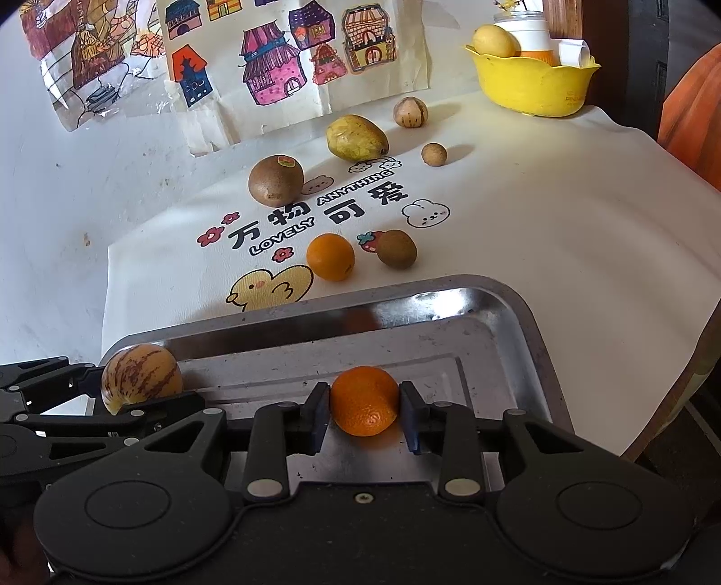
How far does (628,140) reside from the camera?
0.33m

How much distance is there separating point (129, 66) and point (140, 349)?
0.36 metres

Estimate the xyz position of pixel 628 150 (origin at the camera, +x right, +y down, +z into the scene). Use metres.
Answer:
(0.357, -0.217, 0.310)

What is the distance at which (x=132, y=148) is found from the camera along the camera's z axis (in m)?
0.32

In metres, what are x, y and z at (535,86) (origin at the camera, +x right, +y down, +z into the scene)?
(0.227, -0.299, 0.331)

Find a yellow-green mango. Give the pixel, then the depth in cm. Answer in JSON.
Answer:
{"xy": [357, 137], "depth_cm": 32.8}

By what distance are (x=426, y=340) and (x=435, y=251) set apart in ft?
0.29

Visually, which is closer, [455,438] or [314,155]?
[455,438]

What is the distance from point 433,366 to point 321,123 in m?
0.39

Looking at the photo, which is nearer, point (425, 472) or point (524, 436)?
point (524, 436)

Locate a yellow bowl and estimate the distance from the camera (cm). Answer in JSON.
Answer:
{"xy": [535, 78], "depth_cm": 31.8}

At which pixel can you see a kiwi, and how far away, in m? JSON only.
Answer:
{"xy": [276, 180], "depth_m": 0.297}

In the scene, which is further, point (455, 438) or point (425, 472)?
point (425, 472)

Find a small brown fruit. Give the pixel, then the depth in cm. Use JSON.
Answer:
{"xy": [396, 248], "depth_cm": 23.2}

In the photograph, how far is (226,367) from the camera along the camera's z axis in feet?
0.66

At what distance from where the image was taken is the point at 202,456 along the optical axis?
6.4 centimetres

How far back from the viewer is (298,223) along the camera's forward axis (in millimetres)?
305

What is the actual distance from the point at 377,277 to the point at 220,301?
130mm

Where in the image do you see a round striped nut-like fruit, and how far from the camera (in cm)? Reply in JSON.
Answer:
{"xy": [410, 112], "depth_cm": 38.5}

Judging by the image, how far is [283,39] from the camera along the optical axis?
0.31 m

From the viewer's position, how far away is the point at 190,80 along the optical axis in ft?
0.98

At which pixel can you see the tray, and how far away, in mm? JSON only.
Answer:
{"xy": [450, 297], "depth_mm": 190}

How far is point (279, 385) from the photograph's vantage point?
18.9cm
